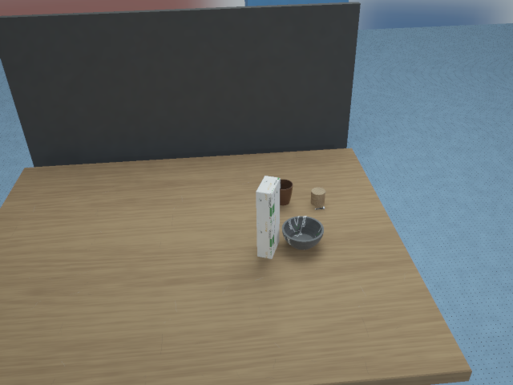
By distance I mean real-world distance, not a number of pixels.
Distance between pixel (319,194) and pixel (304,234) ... 5.1 inches
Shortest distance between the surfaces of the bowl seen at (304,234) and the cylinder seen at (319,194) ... 4.0 inches
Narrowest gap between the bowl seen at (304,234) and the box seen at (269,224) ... 0.2 inches
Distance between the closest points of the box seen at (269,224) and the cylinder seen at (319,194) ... 6.4 inches
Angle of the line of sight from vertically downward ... 57 deg
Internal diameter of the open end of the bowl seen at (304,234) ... 3.3 inches
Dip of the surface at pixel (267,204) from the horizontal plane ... 90 deg
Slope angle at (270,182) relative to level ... 0 deg
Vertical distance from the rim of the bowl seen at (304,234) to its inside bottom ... 1.4 inches
